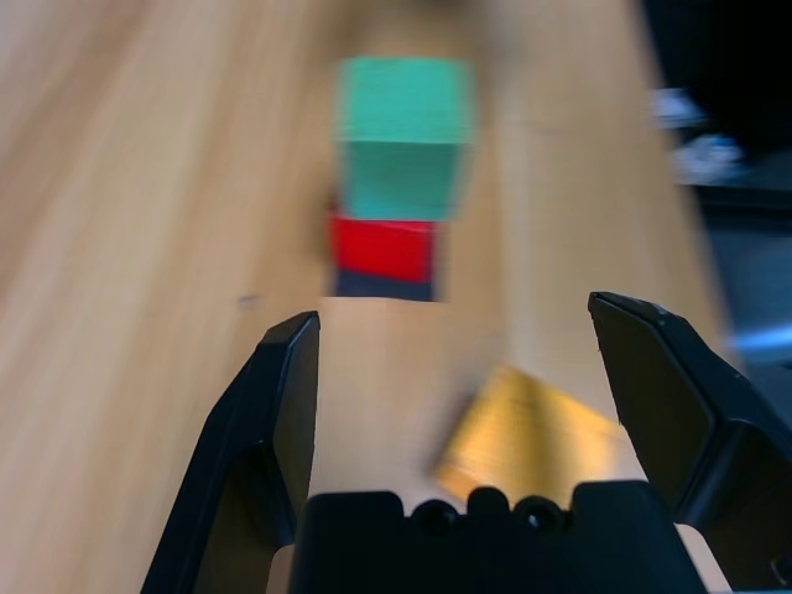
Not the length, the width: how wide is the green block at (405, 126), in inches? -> Around 1.6 in across.
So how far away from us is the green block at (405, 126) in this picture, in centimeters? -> Estimated at 15.3 cm.
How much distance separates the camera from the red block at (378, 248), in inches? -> I'd estimate 7.8 in.
